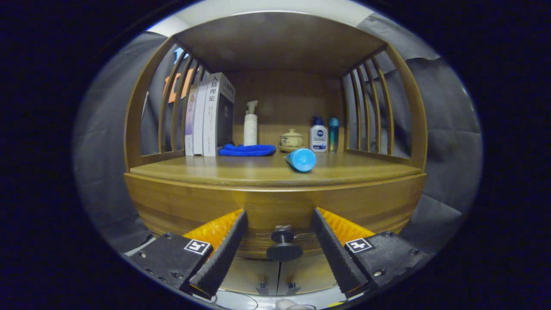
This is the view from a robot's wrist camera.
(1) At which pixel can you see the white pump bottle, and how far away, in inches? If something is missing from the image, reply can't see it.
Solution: (x=250, y=125), 16.8 in
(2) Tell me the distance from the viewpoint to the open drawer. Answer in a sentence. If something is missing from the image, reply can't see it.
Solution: can't see it
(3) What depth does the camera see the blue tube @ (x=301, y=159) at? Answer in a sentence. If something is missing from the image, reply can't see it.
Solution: The depth is 6.8 in.
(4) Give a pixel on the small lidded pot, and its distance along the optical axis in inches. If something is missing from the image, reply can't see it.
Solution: (x=291, y=139), 16.0 in
